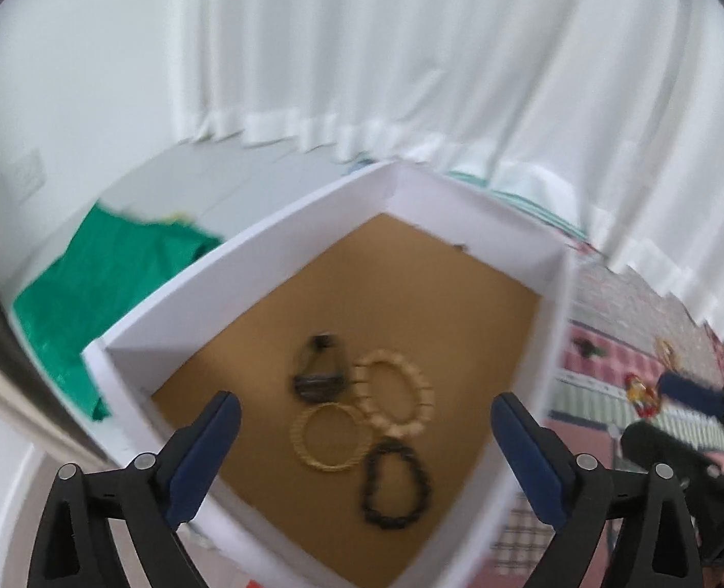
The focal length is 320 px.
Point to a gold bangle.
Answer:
(329,437)

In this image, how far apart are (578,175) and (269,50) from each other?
72.2cm

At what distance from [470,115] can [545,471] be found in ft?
2.028

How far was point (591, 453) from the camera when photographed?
0.254 meters

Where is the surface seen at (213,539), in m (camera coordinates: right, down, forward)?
(-0.078, 0.127, 0.114)

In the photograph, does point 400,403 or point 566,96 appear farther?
point 566,96

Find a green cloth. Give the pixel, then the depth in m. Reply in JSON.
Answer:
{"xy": [106, 285], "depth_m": 0.314}

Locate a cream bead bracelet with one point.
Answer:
[395,394]

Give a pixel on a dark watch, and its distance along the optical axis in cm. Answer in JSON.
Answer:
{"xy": [319, 372], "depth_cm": 28.9}

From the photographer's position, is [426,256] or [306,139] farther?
[306,139]

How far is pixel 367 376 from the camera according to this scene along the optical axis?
29.4 centimetres

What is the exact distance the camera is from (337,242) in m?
0.434

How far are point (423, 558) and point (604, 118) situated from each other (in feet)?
2.426

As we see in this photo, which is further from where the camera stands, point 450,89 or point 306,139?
point 306,139

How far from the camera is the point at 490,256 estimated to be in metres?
0.439

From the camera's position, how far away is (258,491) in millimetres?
213

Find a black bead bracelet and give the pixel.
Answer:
[394,486]

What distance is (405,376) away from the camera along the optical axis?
0.989 ft

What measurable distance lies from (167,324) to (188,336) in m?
0.034

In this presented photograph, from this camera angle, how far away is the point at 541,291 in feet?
1.350

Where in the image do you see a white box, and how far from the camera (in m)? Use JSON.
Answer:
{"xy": [244, 255], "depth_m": 0.289}

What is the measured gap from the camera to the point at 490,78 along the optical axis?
1.456 feet

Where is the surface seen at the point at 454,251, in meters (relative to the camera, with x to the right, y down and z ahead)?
(0.139, -0.065, 0.457)
